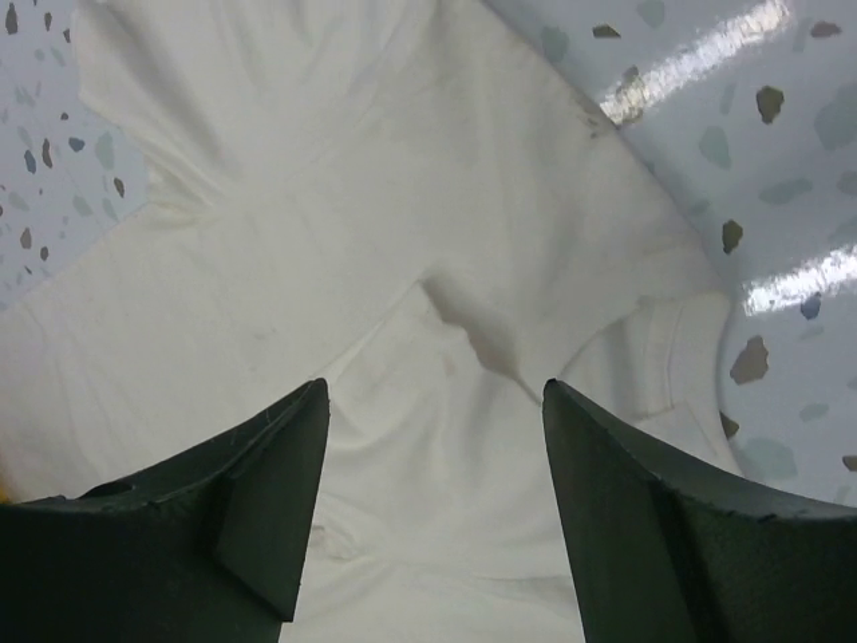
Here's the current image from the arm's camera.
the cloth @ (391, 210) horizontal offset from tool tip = left 23mm
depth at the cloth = 266mm
